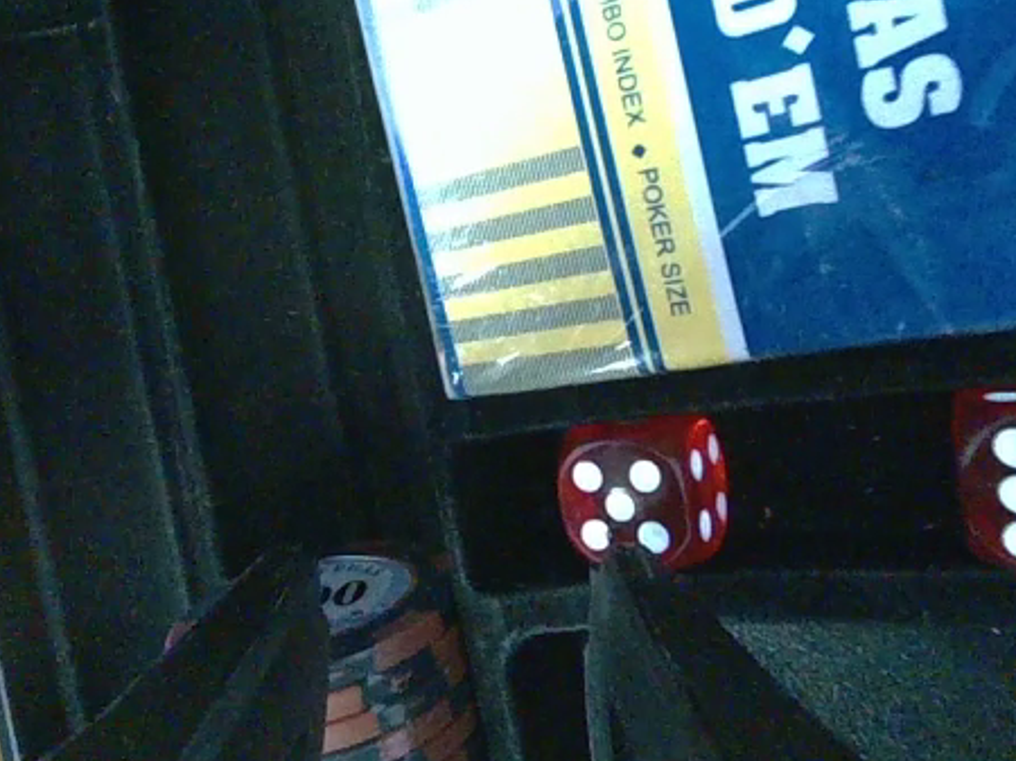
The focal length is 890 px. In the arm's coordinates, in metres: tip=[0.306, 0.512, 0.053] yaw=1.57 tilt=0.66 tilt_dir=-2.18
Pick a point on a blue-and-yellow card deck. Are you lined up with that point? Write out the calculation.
Blue-and-yellow card deck: pixel (784, 28)
Going straight down, the gripper lands at: (523, 541)
Error right in the picture ~ 0.031 m
Error up in the picture ~ 0.057 m
Picture right, in the arm's axes = (cos(yaw), sin(yaw)) = (cos(1.57), sin(1.57)) = (0.001, 1.000)
Picture up, in the arm's axes = (-sin(yaw), cos(yaw)) = (-1.000, 0.001)
Move = error right * picture right + error up * picture up = 0.031 * (0.001, 1.000) + 0.057 * (-1.000, 0.001) = (-0.057, 0.031) m
Goal = tip + move = (0.306, 0.512) + (-0.057, 0.031) = (0.249, 0.543) m
Distance to move = sqrt((-0.057)**2 + 0.031**2) = 0.065 m
Lined up (within 0.02 m)? 0.065 >= 0.02, so no
